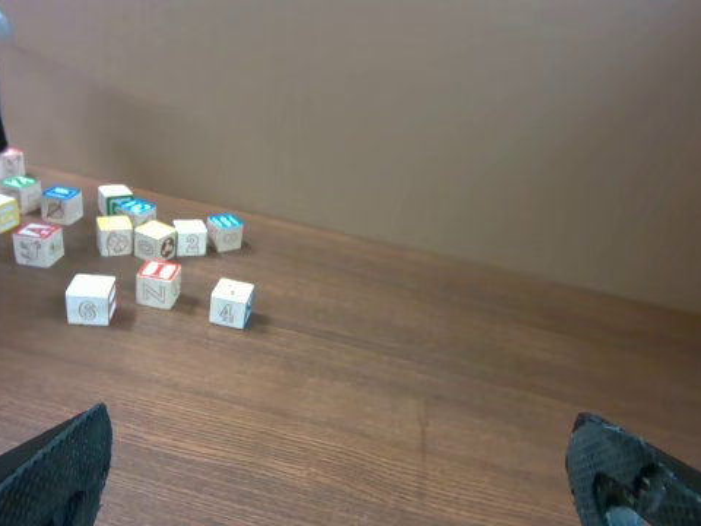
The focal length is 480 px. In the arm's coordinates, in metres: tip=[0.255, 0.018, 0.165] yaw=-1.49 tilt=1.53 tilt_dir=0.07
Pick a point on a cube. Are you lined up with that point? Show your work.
Cube: pixel (89, 292)
Spot straight below the gripper: below the picture
Error right in the picture ~ -0.166 m
Error up in the picture ~ 0.242 m
Picture right, in the arm's axes = (cos(yaw), sin(yaw)) = (cos(-1.49), sin(-1.49)) = (0.081, -0.997)
Picture up, in the arm's axes = (-sin(yaw), cos(yaw)) = (0.997, 0.081)
Move = error right * picture right + error up * picture up = -0.166 * (0.081, -0.997) + 0.242 * (0.997, 0.081) = (0.228, 0.185) m
Target = tip + move = (0.255, 0.018) + (0.228, 0.185) = (0.483, 0.203) m
Distance to move = sqrt(0.228**2 + 0.185**2) = 0.294 m
Lined up (within 0.02 m)? 0.294 >= 0.02, so no
